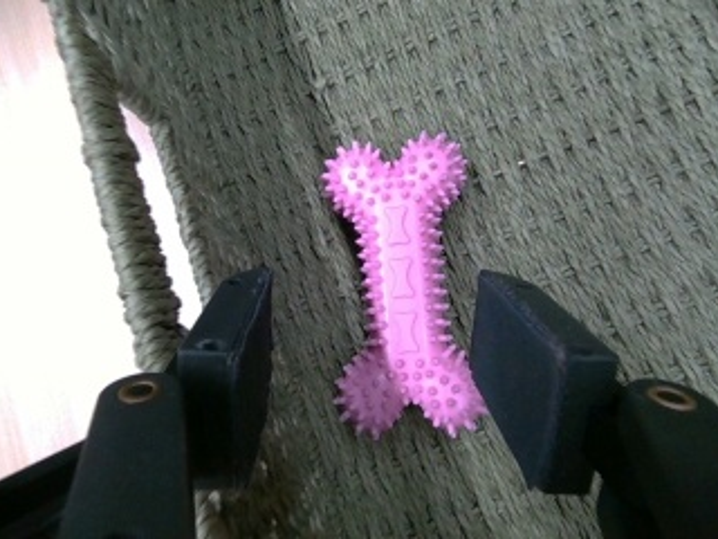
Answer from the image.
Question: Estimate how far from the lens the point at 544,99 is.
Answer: 22.3 cm

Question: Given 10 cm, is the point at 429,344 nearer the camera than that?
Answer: no

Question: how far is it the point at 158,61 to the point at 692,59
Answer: 22.7 cm

